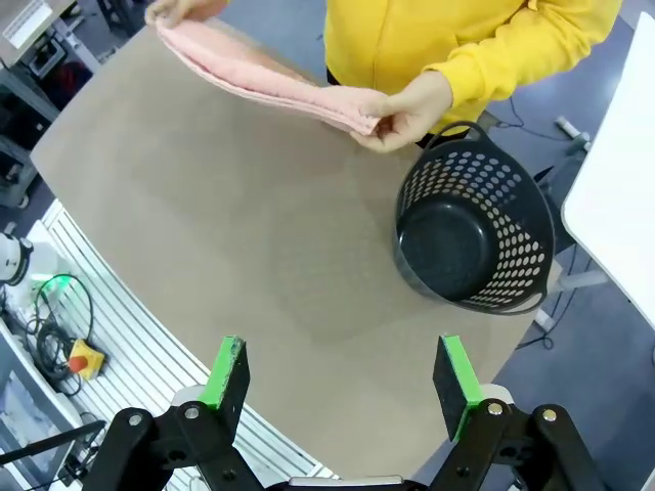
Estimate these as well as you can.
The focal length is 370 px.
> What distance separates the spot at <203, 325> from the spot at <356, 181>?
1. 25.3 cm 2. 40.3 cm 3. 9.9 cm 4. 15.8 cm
2
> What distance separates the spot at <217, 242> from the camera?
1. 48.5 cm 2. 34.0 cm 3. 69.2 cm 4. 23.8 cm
3
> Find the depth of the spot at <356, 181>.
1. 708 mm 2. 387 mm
1
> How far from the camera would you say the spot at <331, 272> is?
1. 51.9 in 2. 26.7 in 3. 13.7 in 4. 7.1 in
2
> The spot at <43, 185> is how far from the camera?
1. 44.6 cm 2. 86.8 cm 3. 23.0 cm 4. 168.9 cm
4
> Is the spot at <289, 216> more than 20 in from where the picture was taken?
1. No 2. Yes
2
